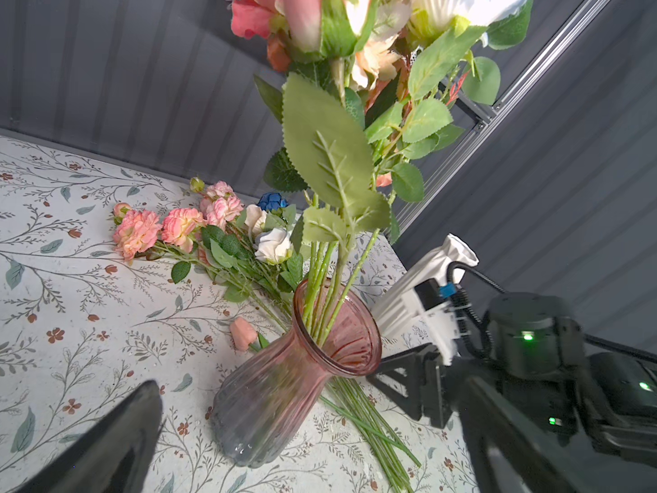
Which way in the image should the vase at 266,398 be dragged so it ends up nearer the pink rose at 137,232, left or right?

Left.

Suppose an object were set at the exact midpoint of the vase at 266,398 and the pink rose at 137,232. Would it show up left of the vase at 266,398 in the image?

Yes.

